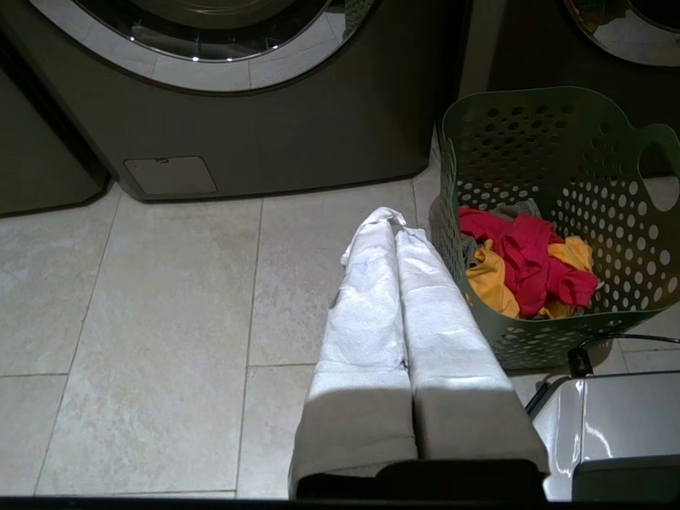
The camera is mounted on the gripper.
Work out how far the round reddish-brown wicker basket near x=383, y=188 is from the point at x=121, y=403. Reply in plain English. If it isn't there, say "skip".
skip
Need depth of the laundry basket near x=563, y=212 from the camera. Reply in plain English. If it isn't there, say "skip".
Looks like 0.804 m.
